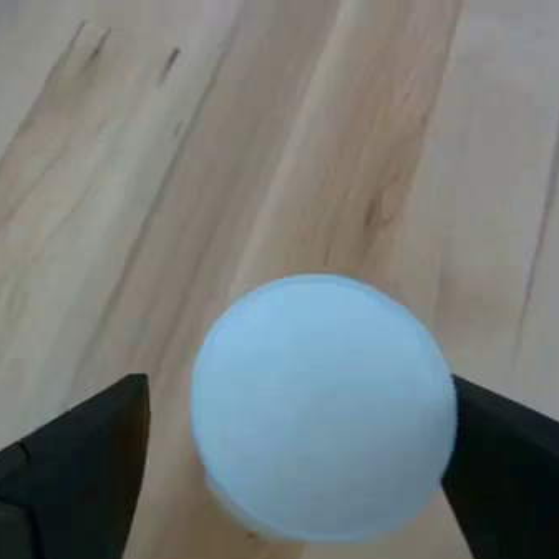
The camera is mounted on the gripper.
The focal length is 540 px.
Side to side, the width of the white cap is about 0.04 m.
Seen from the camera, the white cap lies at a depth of 0.09 m.
